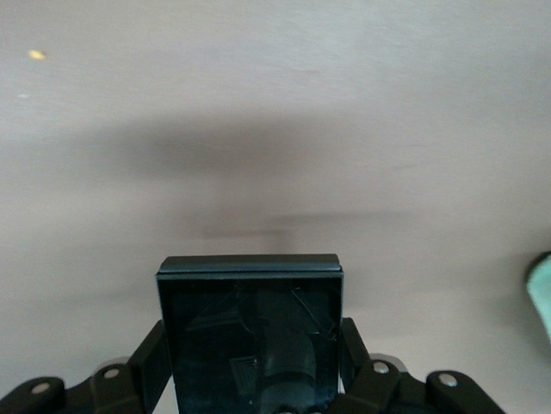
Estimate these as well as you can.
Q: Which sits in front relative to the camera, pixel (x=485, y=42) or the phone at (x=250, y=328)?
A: the phone at (x=250, y=328)
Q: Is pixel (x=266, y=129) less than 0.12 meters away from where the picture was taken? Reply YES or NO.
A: NO
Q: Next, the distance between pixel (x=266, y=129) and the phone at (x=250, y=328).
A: about 0.097 meters
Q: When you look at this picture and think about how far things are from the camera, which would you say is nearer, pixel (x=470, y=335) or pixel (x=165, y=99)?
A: pixel (x=165, y=99)
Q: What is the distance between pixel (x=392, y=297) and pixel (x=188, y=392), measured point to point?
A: about 0.127 meters
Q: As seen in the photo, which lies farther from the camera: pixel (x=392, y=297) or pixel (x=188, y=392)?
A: pixel (x=392, y=297)
